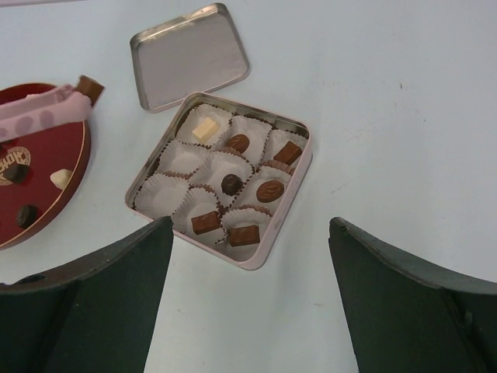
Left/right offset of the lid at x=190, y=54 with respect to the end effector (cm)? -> 10.3 cm left
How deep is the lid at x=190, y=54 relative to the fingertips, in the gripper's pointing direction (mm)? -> 419 mm
